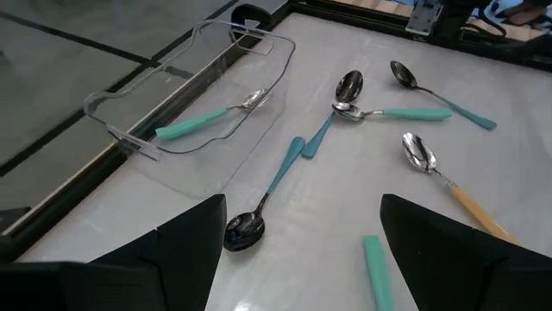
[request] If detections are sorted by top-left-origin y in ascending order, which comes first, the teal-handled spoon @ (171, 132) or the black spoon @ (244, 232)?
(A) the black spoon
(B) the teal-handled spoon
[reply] (B) the teal-handled spoon
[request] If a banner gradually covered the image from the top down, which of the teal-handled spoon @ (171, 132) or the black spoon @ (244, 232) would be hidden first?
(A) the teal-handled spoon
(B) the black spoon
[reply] (A) the teal-handled spoon
